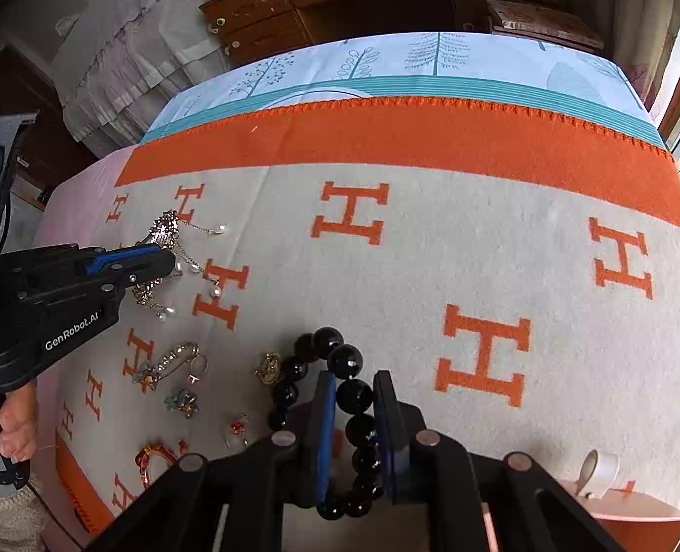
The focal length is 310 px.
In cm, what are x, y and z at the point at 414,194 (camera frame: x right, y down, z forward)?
(4.6, -5.1, 17.9)

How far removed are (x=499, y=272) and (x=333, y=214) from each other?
10.8 cm

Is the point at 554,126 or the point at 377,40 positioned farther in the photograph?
the point at 377,40

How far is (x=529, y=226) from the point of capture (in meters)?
0.148

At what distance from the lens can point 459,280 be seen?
153 millimetres

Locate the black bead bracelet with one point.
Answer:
(352, 396)

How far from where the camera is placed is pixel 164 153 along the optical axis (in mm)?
325

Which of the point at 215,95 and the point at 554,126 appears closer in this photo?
the point at 554,126

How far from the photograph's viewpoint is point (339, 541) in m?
0.120

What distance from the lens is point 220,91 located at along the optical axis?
34.2cm

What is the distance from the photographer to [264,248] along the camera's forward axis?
20.4 centimetres

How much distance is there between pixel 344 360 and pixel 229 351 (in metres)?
0.099

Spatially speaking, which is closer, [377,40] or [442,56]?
[442,56]

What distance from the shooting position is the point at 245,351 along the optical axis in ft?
0.594

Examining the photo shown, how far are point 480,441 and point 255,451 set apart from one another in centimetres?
11.2

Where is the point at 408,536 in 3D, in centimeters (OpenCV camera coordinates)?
(3.5, 13.5, 11.1)

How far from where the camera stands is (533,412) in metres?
0.116

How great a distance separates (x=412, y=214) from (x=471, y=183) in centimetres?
4.3
